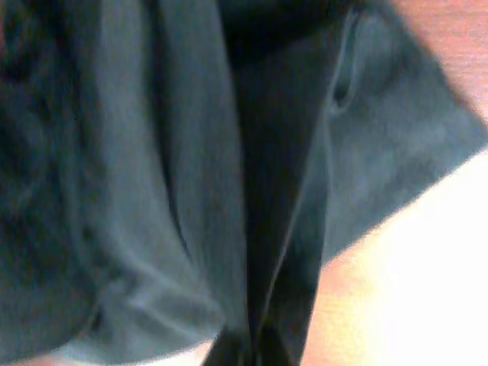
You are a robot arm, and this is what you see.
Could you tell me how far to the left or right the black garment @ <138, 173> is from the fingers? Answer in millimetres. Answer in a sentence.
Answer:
Relative to the jaws, the side-to-side position of the black garment @ <138, 173> is 48 millimetres to the left.
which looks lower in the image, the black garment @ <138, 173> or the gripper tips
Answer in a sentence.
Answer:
In the image, the gripper tips appear lower than the black garment @ <138, 173>.
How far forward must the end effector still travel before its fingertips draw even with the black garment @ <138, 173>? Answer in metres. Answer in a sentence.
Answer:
The forward offset of the black garment @ <138, 173> from the gripper's fingertips along the gripper's pointing direction is 0.081 metres.
